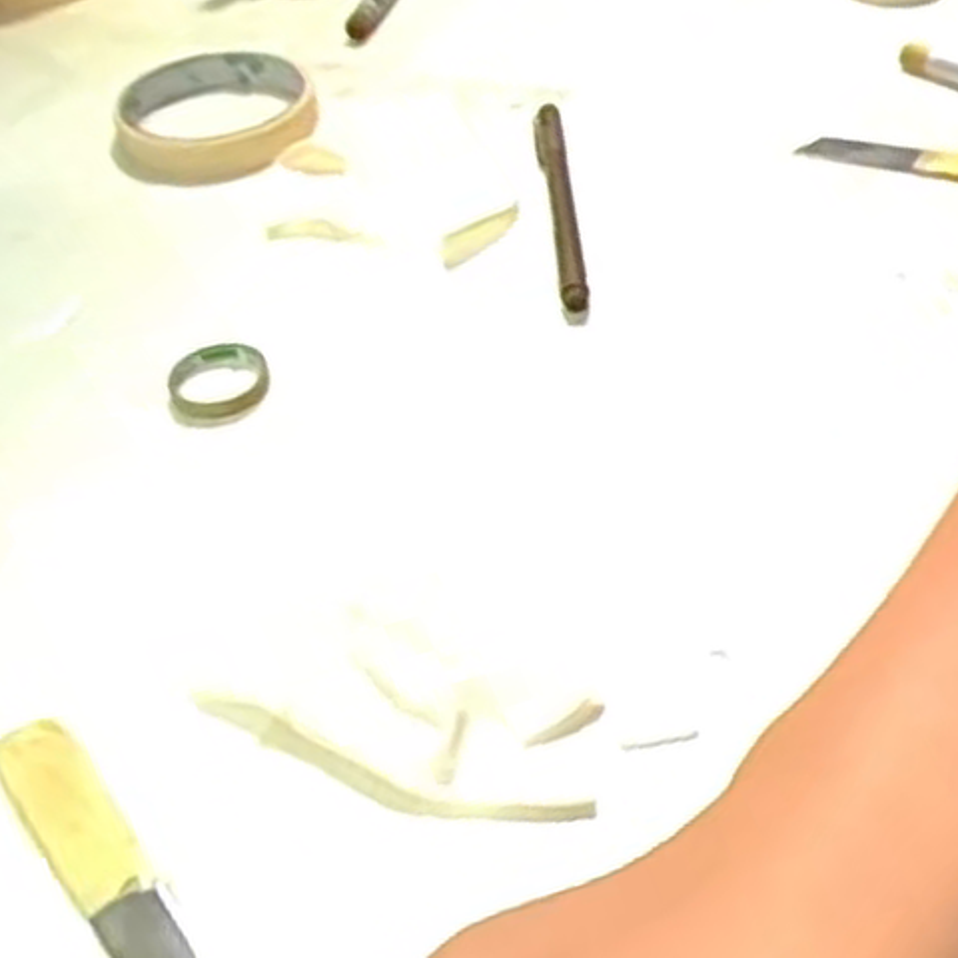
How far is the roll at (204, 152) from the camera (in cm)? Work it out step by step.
Edge pixels: (114, 128), (318, 106)
True span ≈ 8.9 cm
Span in pixels = √((318 − 114)² + (128 − 106)²) = 205 px
Focal length ≈ 1440 px
Distance from the camera = focal length × true span / span in pixels = 1440 × 8.9 / 205 = 62.5 cm
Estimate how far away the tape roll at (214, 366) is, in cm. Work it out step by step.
Edge pixels: (166, 383), (270, 383)
True span ≈ 3.6 cm
Span in pixels = 270 − 166 = 104 px
Distance from the camera = focal length × true span / span in pixels = 1440 × 3.6 / 104 = 49.8 cm
